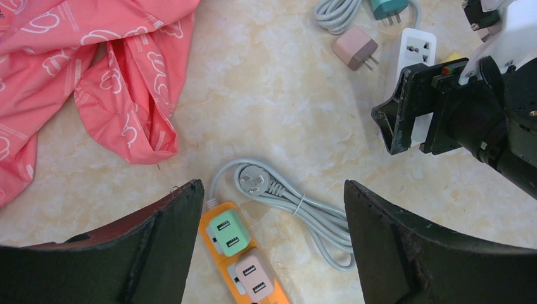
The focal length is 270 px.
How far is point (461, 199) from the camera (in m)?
0.356
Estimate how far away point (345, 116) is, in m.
0.371
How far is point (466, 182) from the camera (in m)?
0.361
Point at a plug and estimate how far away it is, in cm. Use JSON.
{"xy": [252, 269], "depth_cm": 25.8}
